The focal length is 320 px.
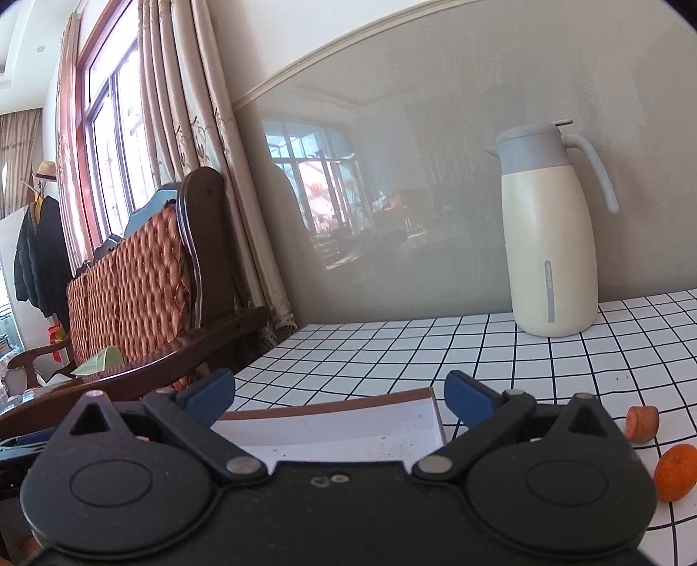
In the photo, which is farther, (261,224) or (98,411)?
(261,224)

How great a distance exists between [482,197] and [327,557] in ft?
1.749

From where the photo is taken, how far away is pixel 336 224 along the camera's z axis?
0.629 metres

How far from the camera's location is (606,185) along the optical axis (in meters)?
0.280

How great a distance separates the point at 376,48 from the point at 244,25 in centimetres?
41.5

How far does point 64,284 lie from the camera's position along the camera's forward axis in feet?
5.085

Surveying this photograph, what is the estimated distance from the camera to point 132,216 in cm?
84.4

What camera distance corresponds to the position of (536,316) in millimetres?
363

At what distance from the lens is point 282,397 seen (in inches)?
16.29

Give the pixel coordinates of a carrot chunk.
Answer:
(641, 422)

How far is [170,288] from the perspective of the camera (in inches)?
25.01

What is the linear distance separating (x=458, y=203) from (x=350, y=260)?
9.39 inches

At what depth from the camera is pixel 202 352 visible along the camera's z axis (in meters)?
0.535

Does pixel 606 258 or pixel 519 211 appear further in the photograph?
pixel 606 258

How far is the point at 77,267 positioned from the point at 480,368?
81.53 inches

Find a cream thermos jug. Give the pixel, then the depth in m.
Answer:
[551, 244], 0.326 m

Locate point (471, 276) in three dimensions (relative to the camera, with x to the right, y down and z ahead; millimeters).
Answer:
(223, -33, 523)

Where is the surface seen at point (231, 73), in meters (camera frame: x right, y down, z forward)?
(-0.279, -0.567, 0.653)
